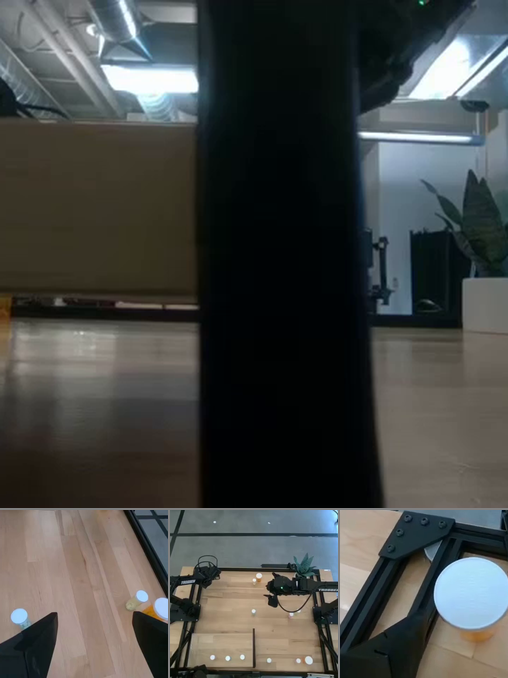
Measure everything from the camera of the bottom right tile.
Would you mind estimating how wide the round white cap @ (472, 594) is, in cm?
4.5 cm
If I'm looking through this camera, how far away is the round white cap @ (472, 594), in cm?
11.0 cm
